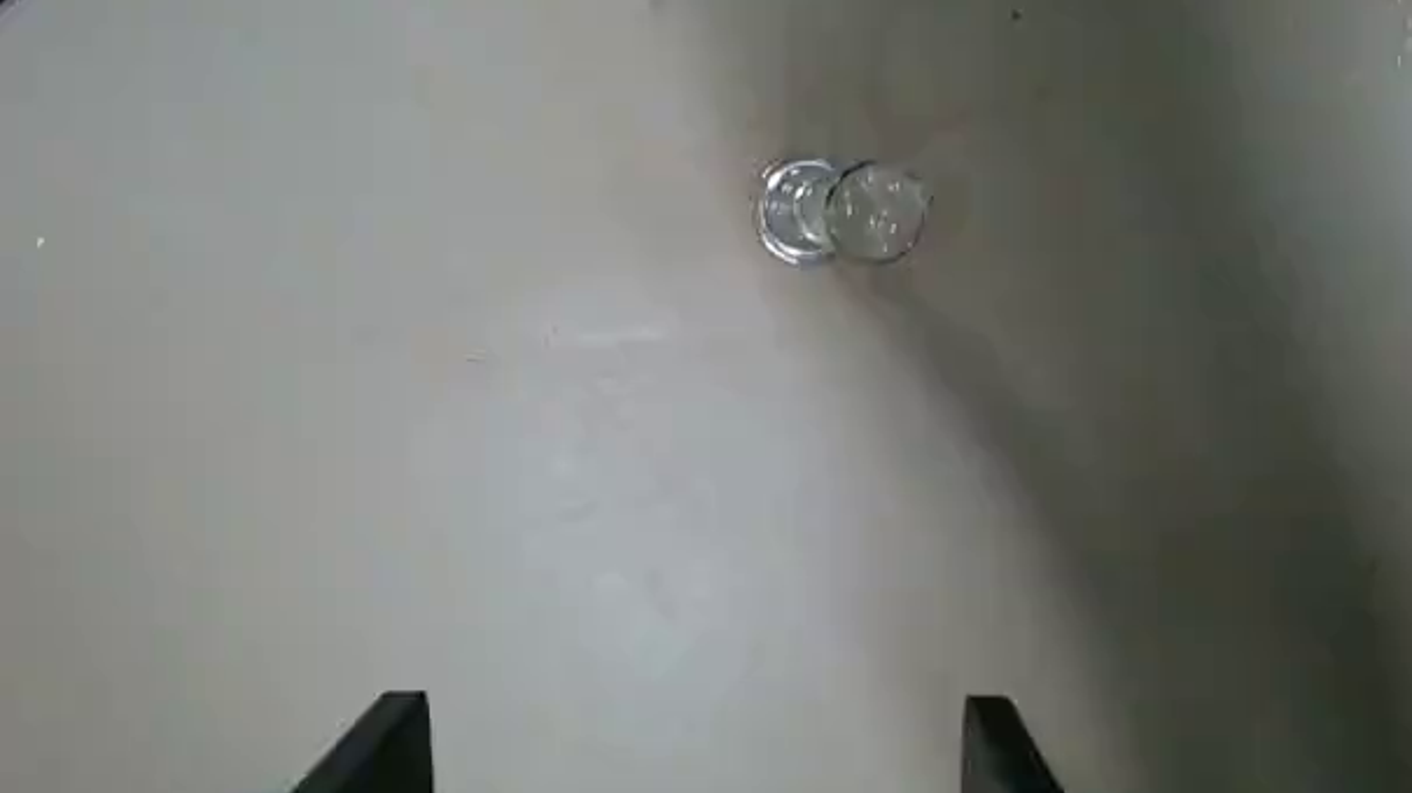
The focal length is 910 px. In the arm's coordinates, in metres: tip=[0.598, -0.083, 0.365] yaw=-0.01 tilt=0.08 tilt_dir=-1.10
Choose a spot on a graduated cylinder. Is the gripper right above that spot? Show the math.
Graduated cylinder: pixel (839, 213)
Going straight down, the gripper lands at: (723, 374)
Error right in the image ≈ 0.066 m
Error up in the image ≈ 0.091 m
Image right, in the arm's axes = (cos(yaw), sin(yaw)) = (cos(-0.01), sin(-0.01)) = (1.000, -0.010)
Image up, in the arm's axes = (-sin(yaw), cos(yaw)) = (0.010, 1.000)
Move = error right * image right + error up * image up = 0.066 * (1.000, -0.010) + 0.091 * (0.010, 1.000) = (0.067, 0.090) m
New position = tip + move = (0.598, -0.083) + (0.067, 0.090) = (0.665, 0.007) m
Distance to move = sqrt(0.067^2 + 0.090^2) = 0.112 m
Lined up (within 0.02 m)? 0.112 >= 0.02, so no
